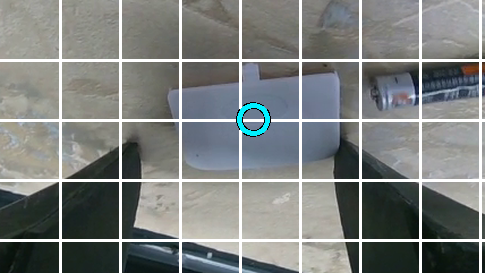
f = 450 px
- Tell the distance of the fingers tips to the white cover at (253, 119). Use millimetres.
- 16 millimeters
